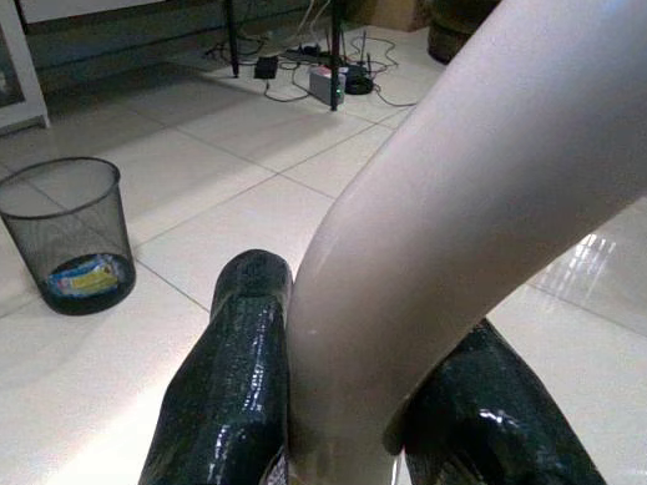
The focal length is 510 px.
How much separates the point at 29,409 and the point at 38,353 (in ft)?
0.386

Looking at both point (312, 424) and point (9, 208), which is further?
point (9, 208)

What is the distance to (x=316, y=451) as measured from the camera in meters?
0.074

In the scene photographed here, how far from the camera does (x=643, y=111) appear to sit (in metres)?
0.085

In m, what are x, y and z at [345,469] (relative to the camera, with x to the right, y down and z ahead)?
(0.003, 0.034, 0.076)

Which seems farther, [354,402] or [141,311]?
[141,311]

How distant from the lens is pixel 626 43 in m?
0.084

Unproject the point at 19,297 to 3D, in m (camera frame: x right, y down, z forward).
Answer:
(-0.609, 0.110, 0.977)

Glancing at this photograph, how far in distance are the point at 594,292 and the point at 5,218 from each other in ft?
3.699

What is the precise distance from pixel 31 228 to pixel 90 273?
0.433 ft

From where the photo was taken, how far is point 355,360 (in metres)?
0.063

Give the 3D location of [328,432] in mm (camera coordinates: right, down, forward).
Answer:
(1, 27, 71)

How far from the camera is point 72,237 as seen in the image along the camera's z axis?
85.7cm

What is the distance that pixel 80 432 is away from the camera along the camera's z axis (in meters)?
0.753

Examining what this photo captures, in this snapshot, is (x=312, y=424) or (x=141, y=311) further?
(x=141, y=311)

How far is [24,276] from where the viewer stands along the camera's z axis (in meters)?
1.031

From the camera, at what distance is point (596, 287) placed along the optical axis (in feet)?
3.529

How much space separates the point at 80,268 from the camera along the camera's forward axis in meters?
0.895

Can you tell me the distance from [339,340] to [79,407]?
2.817 ft

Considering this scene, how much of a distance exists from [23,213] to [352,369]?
1058 millimetres

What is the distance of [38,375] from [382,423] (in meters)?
0.925
